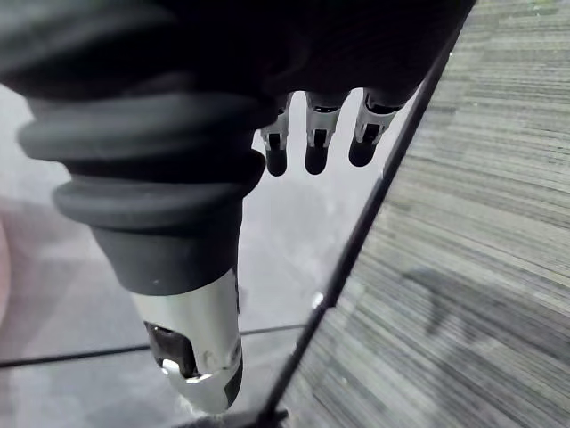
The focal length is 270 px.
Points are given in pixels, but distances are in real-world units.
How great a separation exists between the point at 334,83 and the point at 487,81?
73.1cm

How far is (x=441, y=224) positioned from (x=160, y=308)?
2.147 feet

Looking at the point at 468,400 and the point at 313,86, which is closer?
the point at 313,86

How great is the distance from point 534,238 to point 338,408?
55.6cm

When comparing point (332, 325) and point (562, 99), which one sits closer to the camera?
point (562, 99)

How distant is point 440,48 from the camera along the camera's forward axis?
0.200 feet

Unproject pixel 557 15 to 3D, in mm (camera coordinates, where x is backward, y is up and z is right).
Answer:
(-507, 416, 554)

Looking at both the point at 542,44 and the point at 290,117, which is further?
the point at 542,44

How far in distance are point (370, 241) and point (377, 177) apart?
0.160 m

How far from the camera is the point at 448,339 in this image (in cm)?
54.0

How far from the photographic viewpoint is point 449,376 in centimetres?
52.6

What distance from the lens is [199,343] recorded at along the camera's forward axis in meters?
0.063

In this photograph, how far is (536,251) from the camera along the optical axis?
1.559 feet

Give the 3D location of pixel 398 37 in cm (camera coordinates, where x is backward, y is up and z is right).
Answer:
(-5.1, 3.6, 2.3)

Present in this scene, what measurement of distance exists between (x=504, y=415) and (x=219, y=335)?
0.647 m

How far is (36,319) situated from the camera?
0.295m

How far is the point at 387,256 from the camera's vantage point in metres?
0.652

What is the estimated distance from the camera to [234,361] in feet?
0.233

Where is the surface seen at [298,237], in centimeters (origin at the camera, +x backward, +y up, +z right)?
(-54.5, -2.7, 4.1)

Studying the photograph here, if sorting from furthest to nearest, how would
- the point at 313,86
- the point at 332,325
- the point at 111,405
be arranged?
1. the point at 332,325
2. the point at 111,405
3. the point at 313,86

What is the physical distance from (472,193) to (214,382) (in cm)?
65.7

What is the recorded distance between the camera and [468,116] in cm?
59.5

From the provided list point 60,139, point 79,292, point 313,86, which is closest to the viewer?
point 60,139
